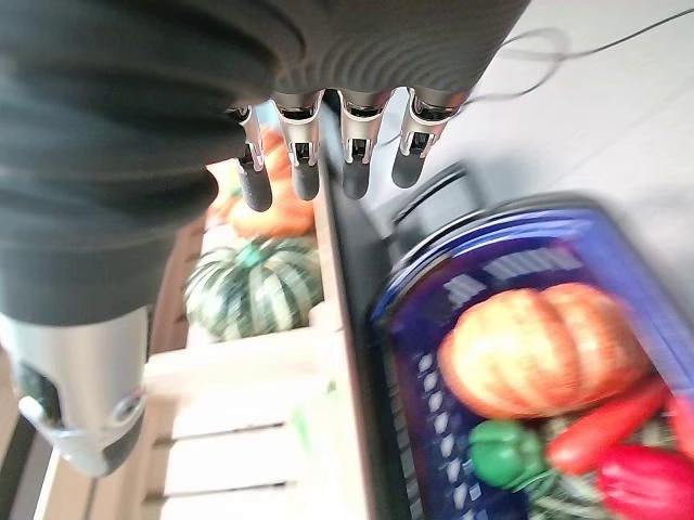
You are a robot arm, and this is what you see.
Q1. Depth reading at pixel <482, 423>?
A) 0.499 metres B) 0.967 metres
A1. A)

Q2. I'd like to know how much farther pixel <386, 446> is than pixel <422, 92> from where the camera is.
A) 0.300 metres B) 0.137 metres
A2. A)

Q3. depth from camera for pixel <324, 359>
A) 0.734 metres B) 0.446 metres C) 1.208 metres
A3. B)

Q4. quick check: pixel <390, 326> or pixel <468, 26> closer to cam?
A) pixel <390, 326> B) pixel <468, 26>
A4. B)

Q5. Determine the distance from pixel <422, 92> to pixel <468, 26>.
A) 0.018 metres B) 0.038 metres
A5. B)

